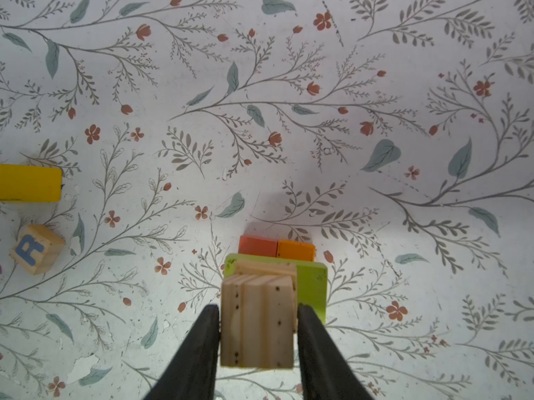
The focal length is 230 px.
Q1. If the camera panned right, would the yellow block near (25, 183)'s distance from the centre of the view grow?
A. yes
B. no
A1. A. yes

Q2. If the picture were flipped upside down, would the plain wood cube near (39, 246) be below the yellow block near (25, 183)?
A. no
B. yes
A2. A. no

